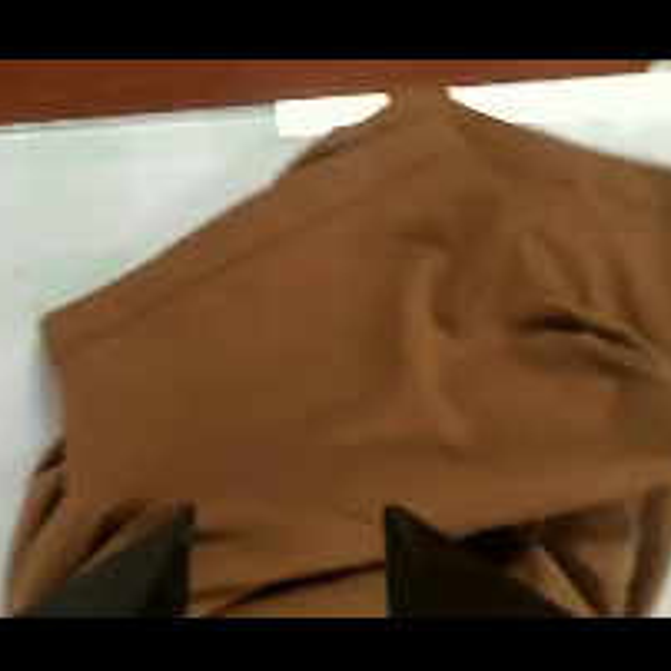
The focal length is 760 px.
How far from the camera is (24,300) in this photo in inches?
12.68

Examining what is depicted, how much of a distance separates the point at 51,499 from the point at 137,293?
0.302 ft

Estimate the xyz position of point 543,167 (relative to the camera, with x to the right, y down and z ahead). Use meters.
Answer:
(0.095, -0.077, 0.365)

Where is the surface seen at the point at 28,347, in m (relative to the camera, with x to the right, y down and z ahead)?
(-0.130, 0.005, 0.316)

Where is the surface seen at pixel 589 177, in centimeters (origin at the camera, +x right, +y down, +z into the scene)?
(11.7, -7.3, 36.7)

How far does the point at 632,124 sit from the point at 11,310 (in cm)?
30.3

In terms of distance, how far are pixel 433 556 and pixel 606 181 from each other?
10.24 inches

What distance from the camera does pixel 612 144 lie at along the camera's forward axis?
383 millimetres

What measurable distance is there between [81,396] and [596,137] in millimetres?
270

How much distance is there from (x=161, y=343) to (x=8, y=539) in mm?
99

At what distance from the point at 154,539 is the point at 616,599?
0.214 meters

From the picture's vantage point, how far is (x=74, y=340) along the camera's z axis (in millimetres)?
313

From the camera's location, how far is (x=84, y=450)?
299 millimetres

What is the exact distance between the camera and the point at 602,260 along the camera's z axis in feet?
1.148

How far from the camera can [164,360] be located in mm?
312

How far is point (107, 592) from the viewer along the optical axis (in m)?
0.135

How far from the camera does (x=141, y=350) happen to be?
0.313 meters

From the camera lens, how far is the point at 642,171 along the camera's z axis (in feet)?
1.218
